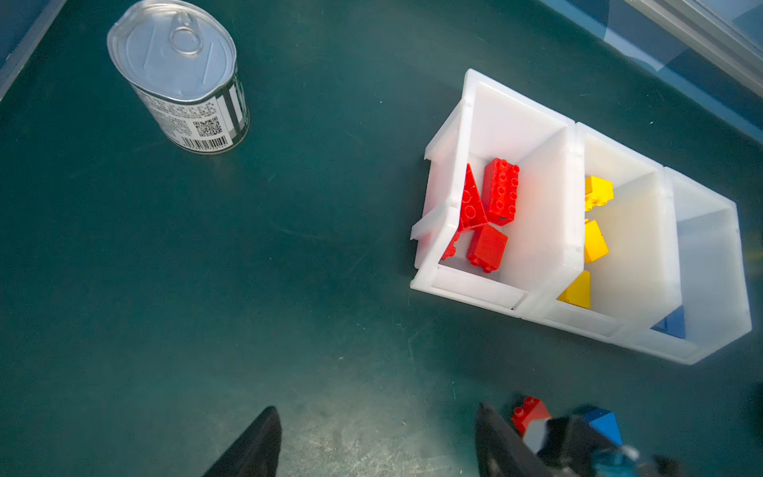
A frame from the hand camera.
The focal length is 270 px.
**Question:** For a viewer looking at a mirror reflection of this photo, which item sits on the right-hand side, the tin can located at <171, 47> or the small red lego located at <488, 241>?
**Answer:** the tin can

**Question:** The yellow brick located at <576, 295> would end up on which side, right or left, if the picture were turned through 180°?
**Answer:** left

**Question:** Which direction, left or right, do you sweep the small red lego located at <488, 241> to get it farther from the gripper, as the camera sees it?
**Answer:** right

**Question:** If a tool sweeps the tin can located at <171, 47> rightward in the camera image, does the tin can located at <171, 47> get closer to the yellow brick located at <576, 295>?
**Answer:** yes

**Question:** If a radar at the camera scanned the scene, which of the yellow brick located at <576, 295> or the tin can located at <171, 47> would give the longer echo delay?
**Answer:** the yellow brick

